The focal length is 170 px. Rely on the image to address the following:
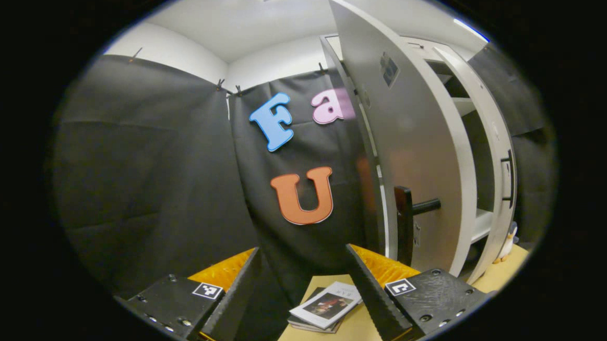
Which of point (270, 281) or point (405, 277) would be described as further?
point (270, 281)

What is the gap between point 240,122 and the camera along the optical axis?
2.814 ft

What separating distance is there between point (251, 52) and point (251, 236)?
193.4 centimetres

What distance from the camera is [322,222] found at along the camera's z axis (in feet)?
2.672

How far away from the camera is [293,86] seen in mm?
856

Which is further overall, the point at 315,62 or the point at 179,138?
the point at 315,62

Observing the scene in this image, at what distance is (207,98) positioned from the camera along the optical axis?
2.164ft

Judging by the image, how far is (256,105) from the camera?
87.5 centimetres

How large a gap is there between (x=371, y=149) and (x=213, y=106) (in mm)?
779

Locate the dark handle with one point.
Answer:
(411, 214)

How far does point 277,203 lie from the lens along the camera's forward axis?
33.31 inches

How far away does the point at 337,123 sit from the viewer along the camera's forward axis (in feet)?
2.664

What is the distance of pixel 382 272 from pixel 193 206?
0.631 meters

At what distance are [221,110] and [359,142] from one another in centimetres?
74.5

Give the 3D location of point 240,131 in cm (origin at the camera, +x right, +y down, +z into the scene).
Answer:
(-34.7, -24.9, 85.1)

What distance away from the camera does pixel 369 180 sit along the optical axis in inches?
12.55

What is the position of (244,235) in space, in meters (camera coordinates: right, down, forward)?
(-0.283, 0.352, 0.701)

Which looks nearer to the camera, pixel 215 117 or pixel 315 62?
pixel 215 117
